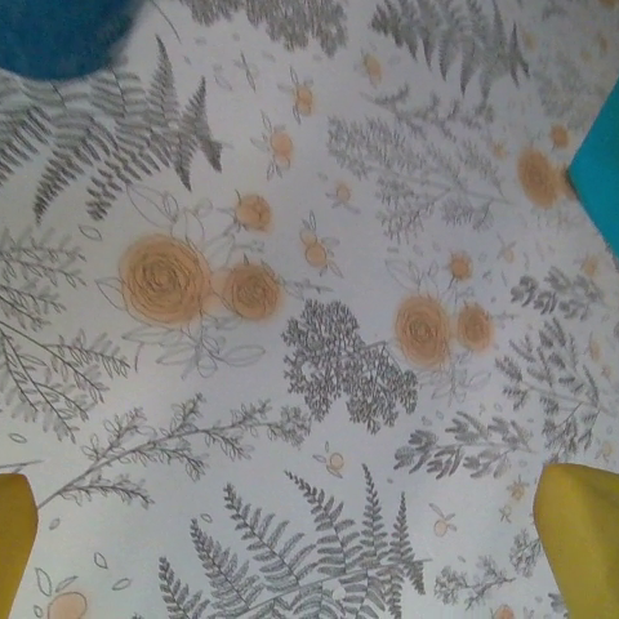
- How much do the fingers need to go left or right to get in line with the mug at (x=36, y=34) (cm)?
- 8.8 centimetres to the left
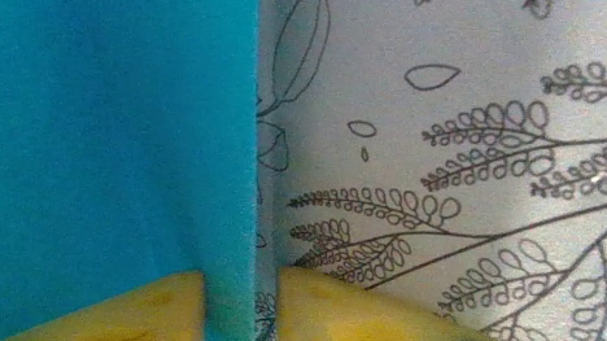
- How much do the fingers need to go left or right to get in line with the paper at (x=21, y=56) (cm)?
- 4.1 centimetres to the left
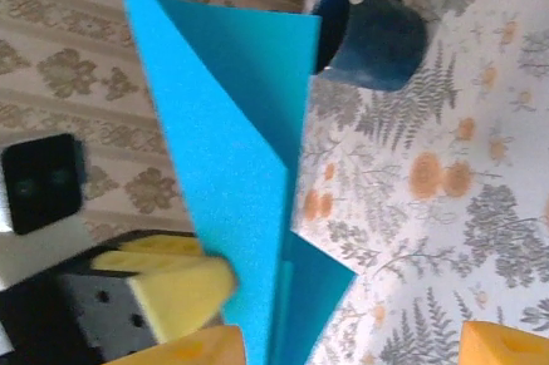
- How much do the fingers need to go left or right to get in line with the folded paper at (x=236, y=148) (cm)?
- 4.3 centimetres to the left
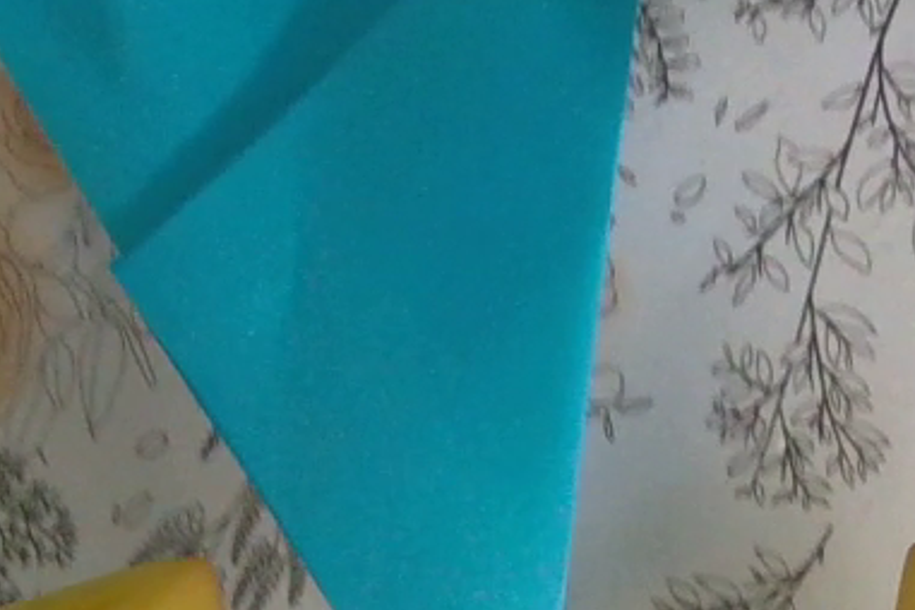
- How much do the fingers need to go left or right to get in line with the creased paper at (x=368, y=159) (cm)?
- 2.6 centimetres to the left
